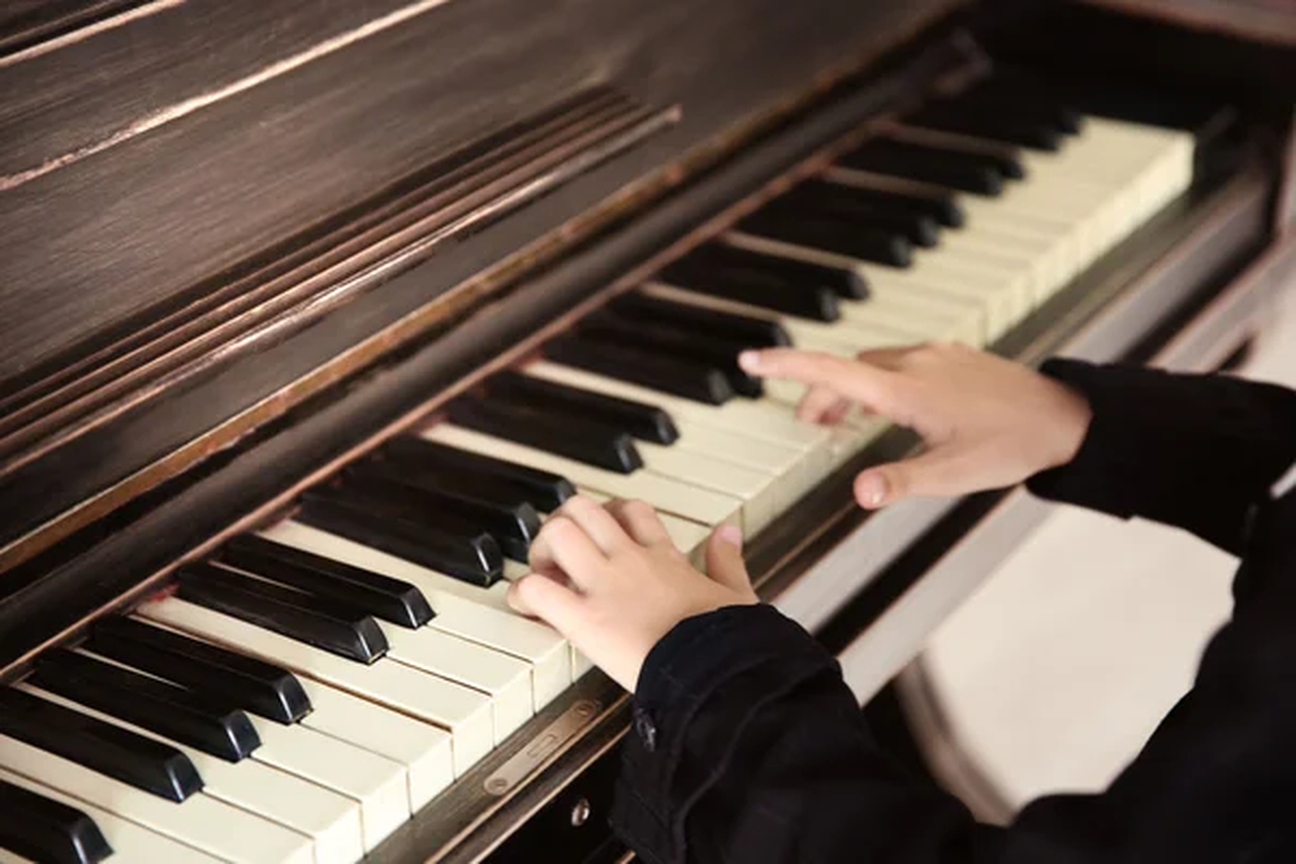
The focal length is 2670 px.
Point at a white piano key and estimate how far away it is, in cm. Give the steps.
Pixel: (348, 675)
Endpoints: (150, 601), (491, 731)
Span in the image = √((491 − 150)² + (731 − 601)²) = 365 px
Real span ≈ 13.3 cm
Depth = focal length × real span ÷ span in the image = 2670 × 13.3 ÷ 365 = 97.3 cm
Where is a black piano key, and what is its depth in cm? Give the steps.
Pixel: (150, 705)
Endpoints: (37, 662), (260, 744)
Span in the image = √((260 − 37)² + (744 − 662)²) = 238 px
Real span ≈ 8.5 cm
Depth = focal length × real span ÷ span in the image = 2670 × 8.5 ÷ 238 = 95.4 cm
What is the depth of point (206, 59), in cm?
100.2
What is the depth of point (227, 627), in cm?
100.3
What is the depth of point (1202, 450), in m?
1.154
